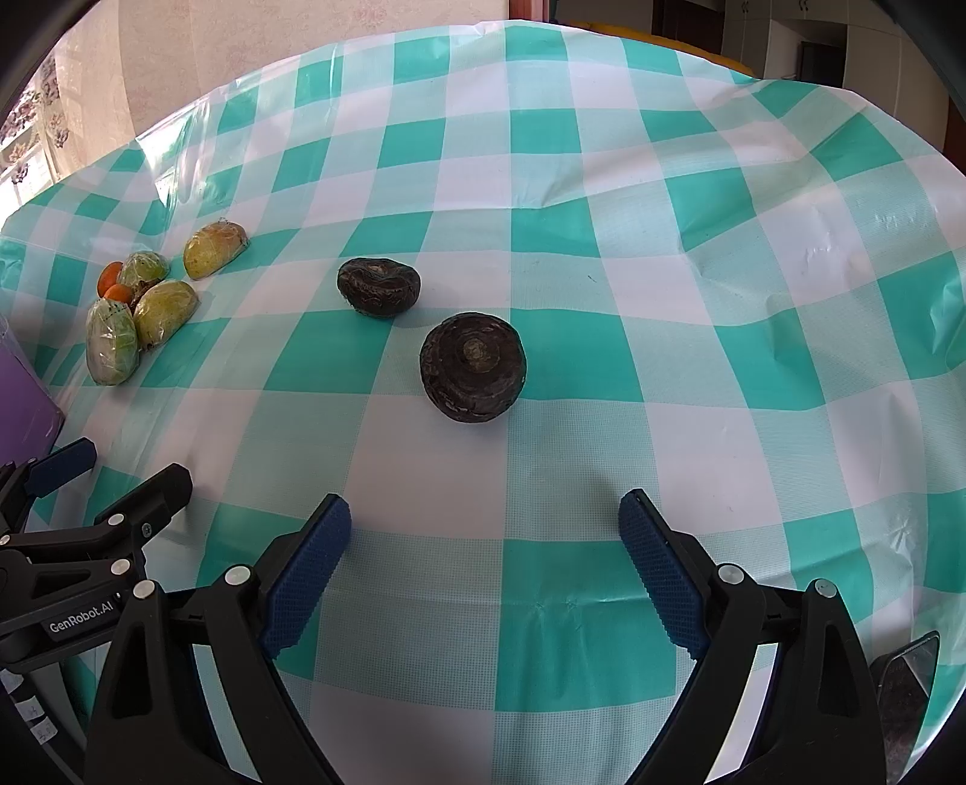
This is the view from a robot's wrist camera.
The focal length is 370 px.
If a torch held at the camera lights two identical objects, which ends up lit more strongly, the dark round fruit located at (471, 358) or the yellow-green fruit located at (212, 246)?
Answer: the dark round fruit
If a flashlight at the dark round fruit located at (471, 358) were aimed straight at the yellow-green fruit located at (212, 246), which way across the photo would its beam point, right or left?
Answer: left
If the dark round fruit located at (471, 358) and the yellow-green fruit located at (212, 246) got mixed up and traded places, where would the dark round fruit located at (471, 358) sit relative to the yellow-green fruit located at (212, 246) afterward, right or left?
Answer: left
